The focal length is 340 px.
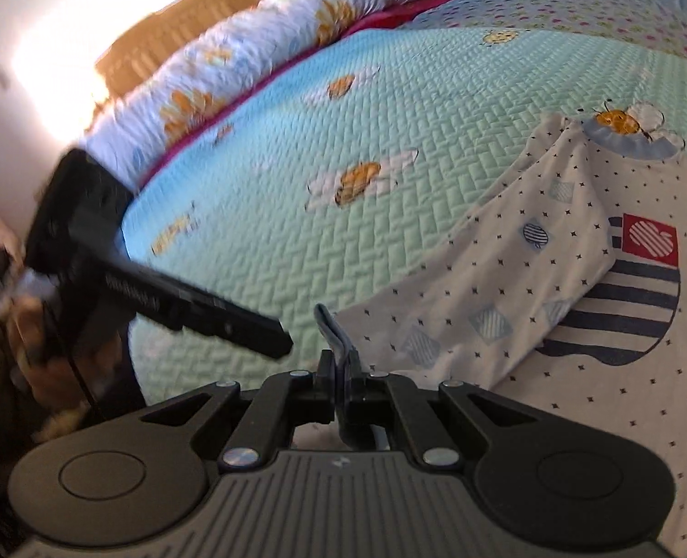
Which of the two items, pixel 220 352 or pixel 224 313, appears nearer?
pixel 224 313

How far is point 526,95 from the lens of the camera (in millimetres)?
386

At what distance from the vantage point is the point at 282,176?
528mm

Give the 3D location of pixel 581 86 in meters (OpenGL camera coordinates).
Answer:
(0.349, 0.283, -0.351)

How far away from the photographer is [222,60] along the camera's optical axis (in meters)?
0.785

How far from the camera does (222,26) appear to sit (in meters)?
0.830

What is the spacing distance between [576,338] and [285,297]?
0.268 metres

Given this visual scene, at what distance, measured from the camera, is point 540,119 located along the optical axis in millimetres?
342

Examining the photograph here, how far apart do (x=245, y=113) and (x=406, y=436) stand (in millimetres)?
958

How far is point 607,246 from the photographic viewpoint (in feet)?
0.701

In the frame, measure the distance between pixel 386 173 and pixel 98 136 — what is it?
84.1 cm

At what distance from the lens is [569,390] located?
17.6cm

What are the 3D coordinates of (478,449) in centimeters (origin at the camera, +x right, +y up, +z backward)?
(2.9, -3.7, -6.3)

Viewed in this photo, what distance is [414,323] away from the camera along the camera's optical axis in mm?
261

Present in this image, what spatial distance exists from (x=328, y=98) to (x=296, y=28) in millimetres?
412

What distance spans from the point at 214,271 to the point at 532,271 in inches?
14.85

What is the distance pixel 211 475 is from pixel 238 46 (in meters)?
1.062

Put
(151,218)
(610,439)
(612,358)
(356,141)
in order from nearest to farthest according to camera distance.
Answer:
(610,439) → (612,358) → (356,141) → (151,218)

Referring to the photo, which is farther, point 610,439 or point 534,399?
point 534,399

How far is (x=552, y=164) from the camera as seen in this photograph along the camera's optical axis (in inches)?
11.29

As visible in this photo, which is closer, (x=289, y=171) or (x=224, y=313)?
(x=224, y=313)

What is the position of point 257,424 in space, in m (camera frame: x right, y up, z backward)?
(-0.019, -0.032, -0.069)

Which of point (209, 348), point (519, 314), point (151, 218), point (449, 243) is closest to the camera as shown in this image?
point (519, 314)
